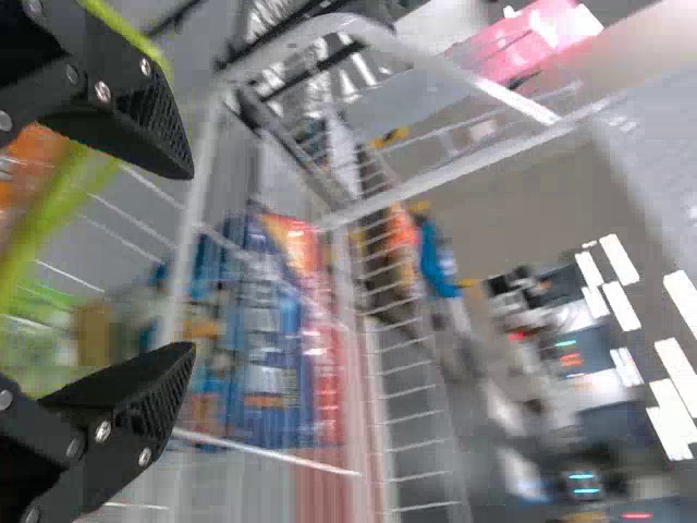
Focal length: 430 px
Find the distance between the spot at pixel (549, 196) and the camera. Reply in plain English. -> It's about 2091mm away.
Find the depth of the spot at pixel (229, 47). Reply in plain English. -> 2590mm, roughly.
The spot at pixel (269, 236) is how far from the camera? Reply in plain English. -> It's about 513mm away.
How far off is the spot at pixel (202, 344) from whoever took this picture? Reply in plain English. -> Close to 448mm.
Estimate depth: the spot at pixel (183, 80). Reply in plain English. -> I'd estimate 2089mm.
